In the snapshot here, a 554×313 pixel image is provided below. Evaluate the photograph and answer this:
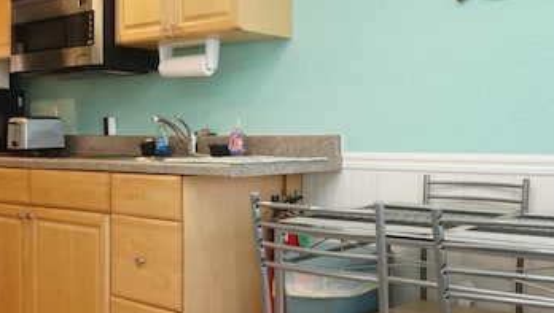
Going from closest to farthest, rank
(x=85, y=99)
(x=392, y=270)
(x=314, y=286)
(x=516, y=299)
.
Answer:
(x=516, y=299), (x=314, y=286), (x=392, y=270), (x=85, y=99)

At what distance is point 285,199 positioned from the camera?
281 centimetres

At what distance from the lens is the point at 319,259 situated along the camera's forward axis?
223 centimetres

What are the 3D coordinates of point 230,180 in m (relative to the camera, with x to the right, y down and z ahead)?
(-0.17, 0.09, 2.55)

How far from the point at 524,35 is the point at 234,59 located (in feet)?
4.32

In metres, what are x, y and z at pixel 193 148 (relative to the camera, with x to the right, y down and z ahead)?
(-0.38, -0.04, 3.20)

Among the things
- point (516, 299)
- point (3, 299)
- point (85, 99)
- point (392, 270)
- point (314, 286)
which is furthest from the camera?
point (85, 99)

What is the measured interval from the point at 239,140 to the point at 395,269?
88 cm

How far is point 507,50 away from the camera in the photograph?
2.33 metres

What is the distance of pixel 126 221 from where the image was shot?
2.56 meters

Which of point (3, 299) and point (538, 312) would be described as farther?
point (3, 299)

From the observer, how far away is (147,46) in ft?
10.9

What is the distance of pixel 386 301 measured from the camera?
1628 millimetres

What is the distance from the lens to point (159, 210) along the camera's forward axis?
243 centimetres

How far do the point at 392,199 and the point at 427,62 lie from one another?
1.75 ft

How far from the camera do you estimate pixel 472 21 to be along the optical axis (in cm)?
241

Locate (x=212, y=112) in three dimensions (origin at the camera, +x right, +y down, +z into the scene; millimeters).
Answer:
(-297, -207, 3219)

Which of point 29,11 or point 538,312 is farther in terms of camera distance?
point 29,11

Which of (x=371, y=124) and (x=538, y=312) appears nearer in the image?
(x=538, y=312)

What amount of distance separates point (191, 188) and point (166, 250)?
234mm

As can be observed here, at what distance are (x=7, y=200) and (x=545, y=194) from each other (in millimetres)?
2213

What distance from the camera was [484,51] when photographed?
7.82 ft

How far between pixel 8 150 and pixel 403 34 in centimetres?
226
